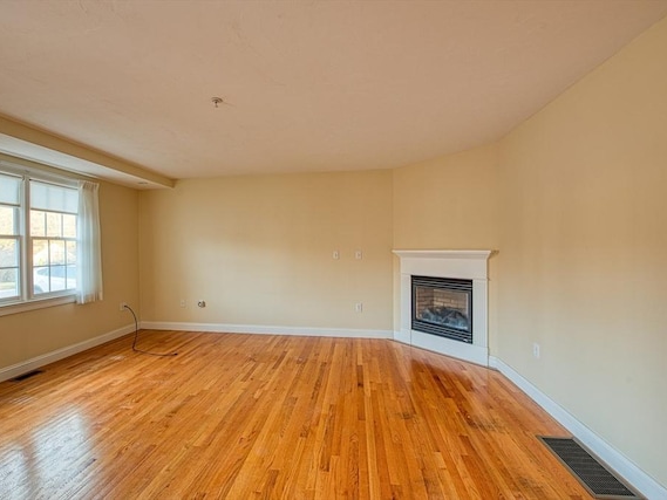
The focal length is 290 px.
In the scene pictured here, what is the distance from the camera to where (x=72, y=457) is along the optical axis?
1877 millimetres

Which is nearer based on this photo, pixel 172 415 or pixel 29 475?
pixel 29 475

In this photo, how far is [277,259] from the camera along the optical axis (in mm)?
4572

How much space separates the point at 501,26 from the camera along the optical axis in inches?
59.5

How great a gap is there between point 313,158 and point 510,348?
10.2 ft

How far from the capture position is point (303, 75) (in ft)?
6.26

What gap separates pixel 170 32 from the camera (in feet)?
4.98

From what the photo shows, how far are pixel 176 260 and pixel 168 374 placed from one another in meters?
2.19

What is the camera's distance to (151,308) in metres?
4.84

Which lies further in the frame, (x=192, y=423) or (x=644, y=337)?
(x=192, y=423)

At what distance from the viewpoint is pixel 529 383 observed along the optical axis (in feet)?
8.76

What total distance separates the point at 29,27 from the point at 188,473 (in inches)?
103

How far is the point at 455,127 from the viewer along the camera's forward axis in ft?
9.20

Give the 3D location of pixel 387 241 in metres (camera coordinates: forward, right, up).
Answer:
(4.33, 0.80, 0.12)

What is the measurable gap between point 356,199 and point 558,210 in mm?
2552

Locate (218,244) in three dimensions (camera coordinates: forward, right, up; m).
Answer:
(4.69, -1.88, 0.09)

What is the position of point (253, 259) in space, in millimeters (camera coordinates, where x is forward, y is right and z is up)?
(4622, -1284, -151)

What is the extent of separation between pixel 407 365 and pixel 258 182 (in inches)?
134

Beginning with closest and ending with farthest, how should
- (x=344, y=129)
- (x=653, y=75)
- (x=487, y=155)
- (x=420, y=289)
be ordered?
1. (x=653, y=75)
2. (x=344, y=129)
3. (x=487, y=155)
4. (x=420, y=289)

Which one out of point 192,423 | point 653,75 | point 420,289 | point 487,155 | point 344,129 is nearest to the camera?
point 653,75

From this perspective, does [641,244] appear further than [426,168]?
No

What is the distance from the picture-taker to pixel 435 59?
1763 millimetres

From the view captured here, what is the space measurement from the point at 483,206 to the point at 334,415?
2728 millimetres
